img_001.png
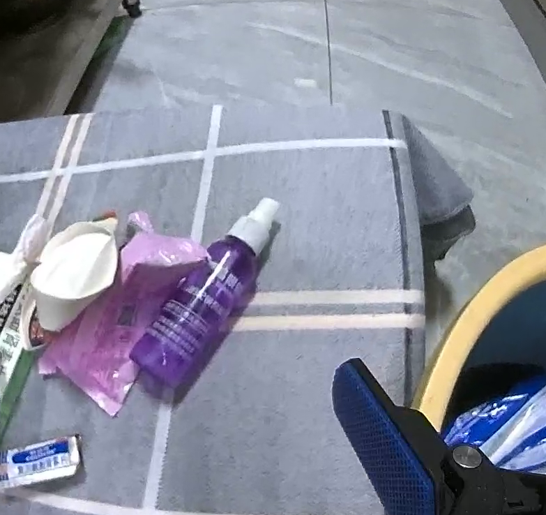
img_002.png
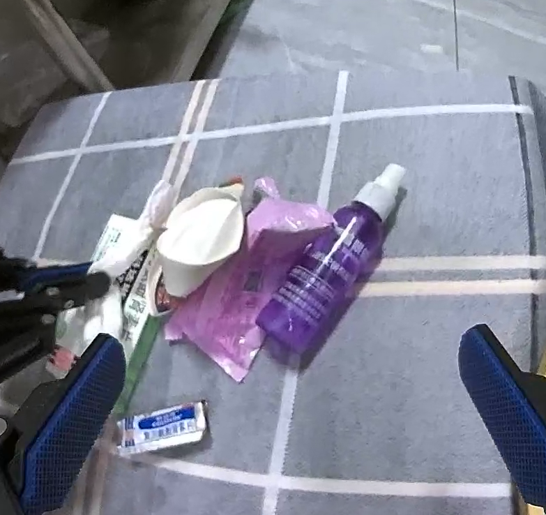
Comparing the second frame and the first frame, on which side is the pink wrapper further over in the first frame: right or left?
left
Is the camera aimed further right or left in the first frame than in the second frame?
right
